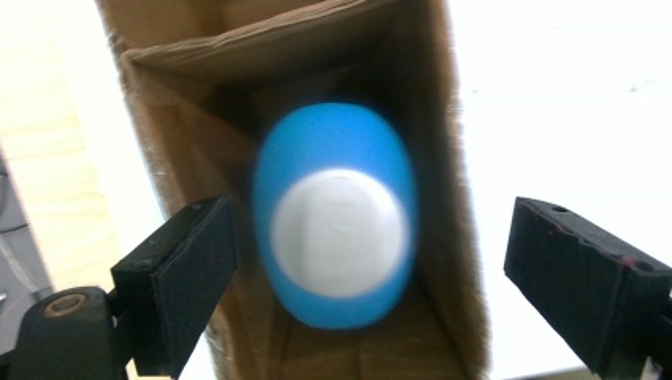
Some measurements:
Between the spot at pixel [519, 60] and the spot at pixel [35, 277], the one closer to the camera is the spot at pixel [519, 60].
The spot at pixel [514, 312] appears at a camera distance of 0.301 metres.
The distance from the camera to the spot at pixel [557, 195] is 0.286 metres.
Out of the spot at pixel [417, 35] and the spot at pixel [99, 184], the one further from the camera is the spot at pixel [99, 184].
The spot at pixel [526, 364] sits 0.309 metres from the camera.
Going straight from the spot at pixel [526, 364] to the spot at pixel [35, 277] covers 1.230 metres.
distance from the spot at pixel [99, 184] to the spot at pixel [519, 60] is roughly 0.361 metres
